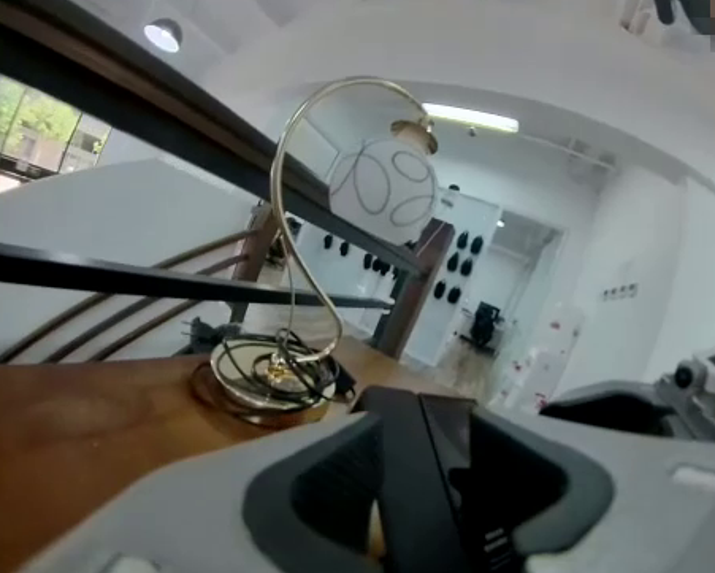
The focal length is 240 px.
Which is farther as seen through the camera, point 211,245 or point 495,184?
point 495,184

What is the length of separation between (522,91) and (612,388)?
1.726 meters

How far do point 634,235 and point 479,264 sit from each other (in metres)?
1.954

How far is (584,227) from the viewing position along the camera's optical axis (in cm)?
219.2

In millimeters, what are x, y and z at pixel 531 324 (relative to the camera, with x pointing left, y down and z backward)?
(-2221, 497, -2522)

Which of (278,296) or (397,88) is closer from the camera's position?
(397,88)

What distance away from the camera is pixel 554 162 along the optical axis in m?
2.417

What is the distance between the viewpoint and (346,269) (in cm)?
378.4

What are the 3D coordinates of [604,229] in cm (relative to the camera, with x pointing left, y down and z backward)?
(-262.5, -67.9, -169.0)

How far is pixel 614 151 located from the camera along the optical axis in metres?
0.824

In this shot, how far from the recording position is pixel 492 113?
4.156 ft

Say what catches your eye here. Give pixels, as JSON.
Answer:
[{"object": "phone", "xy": [451, 542]}]

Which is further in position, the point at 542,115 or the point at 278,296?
the point at 542,115

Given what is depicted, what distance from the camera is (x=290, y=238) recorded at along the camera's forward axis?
0.256 meters

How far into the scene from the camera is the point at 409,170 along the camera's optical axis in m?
0.238

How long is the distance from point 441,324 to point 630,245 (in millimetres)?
2386

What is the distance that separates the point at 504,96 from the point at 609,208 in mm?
2053

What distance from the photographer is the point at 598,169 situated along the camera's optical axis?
206.9cm
